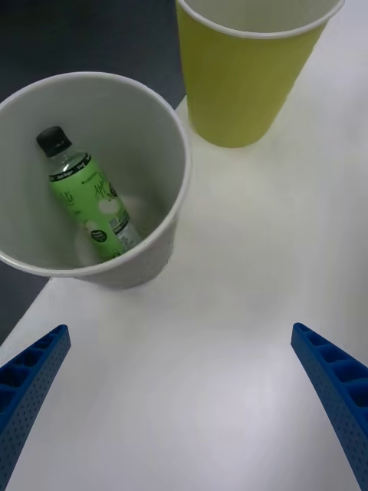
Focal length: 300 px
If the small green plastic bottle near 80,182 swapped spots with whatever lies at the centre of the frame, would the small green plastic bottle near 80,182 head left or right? right
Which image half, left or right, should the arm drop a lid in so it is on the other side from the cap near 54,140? right
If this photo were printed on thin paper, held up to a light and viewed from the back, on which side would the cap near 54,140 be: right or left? right
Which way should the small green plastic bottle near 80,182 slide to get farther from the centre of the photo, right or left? left
